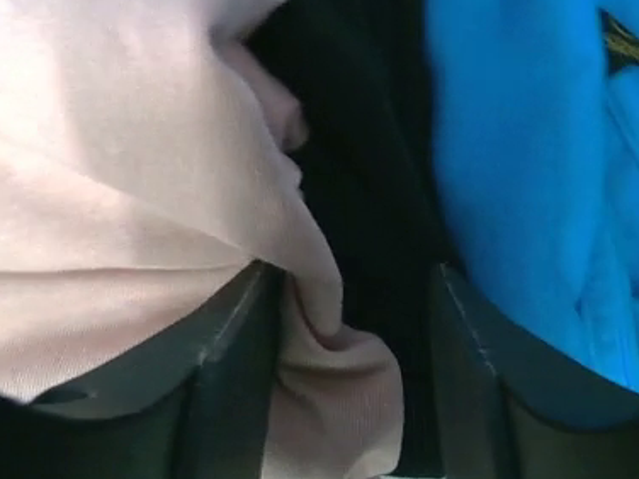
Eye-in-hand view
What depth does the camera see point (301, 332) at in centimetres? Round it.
Roughly 14 cm.
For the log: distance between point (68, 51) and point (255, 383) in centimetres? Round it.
They're about 7 cm apart.
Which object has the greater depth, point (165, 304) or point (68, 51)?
Point (165, 304).
